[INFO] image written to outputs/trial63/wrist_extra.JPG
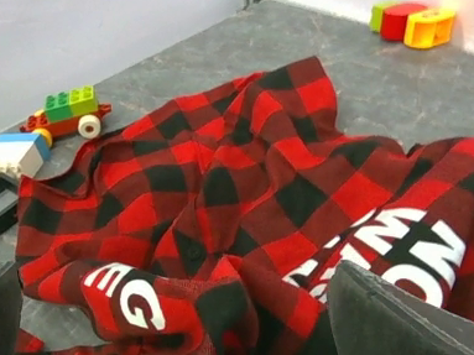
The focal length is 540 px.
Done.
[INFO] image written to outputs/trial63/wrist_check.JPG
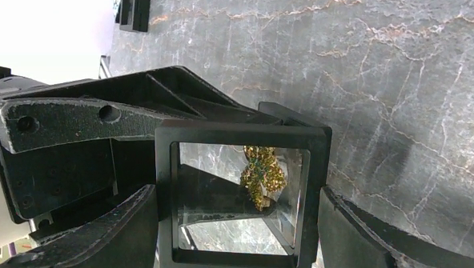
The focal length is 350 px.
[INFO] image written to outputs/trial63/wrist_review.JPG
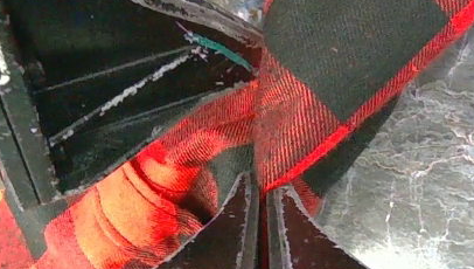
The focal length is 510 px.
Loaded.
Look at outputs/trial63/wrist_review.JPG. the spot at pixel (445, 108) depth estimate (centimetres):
16.7
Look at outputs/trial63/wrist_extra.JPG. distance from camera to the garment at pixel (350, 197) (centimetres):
45.5
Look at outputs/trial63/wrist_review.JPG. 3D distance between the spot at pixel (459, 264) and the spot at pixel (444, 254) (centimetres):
0.6
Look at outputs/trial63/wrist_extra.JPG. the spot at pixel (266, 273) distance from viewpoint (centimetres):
30.7
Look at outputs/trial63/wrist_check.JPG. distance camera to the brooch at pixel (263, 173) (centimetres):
15.4
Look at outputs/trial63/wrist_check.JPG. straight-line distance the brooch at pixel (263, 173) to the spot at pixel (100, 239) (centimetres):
8.2
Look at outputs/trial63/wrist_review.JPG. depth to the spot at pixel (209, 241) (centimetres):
9.4
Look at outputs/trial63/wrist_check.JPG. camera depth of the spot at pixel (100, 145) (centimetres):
18.7
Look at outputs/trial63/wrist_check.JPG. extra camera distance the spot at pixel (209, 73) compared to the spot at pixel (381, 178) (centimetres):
15.3
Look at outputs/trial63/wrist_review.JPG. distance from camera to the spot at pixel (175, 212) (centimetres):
16.6
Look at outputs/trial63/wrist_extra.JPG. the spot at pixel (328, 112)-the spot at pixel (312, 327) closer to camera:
spot at pixel (312, 327)
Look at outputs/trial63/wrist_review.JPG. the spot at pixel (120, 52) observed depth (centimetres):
12.6
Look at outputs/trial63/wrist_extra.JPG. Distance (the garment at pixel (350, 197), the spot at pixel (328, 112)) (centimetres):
13.7
